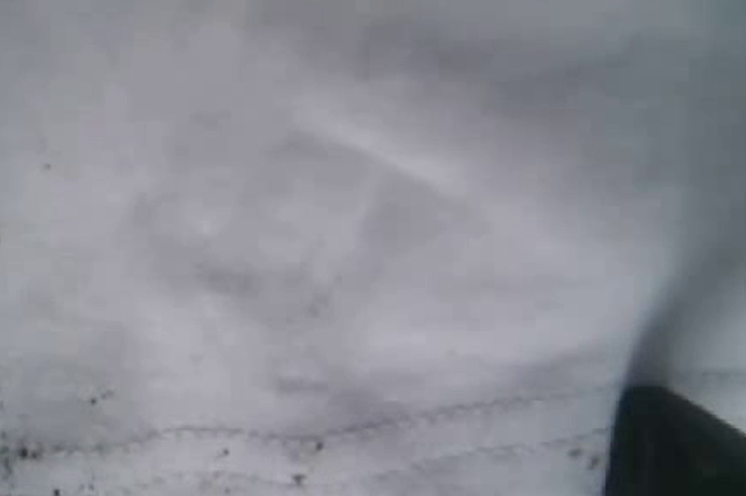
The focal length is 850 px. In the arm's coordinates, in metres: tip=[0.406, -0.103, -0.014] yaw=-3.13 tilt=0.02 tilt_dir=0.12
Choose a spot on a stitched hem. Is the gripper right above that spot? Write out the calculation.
Stitched hem: at (274, 456)
Spot straight below the gripper: (281, 426)
Error right in the picture ≈ -0.001 m
Error up in the picture ≈ -0.004 m
Picture right, in the arm's axes = (cos(yaw), sin(yaw)) = (cos(-3.13), sin(-3.13)) = (-1.000, -0.012)
Picture up, in the arm's axes = (-sin(yaw), cos(yaw)) = (0.012, -1.000)
Move = error right × picture right + error up × picture up = -0.001 × (-1.000, -0.012) + (-0.004) × (0.012, -1.000) = (0.001, 0.004) m
Goal = tip + move = (0.406, -0.103) + (0.001, 0.004) = (0.407, -0.099) m
Length of the move = √(0.001² + 0.004²) = 0.004 m
Lined up (within 0.02 m)? 0.004 < 0.02, so yes
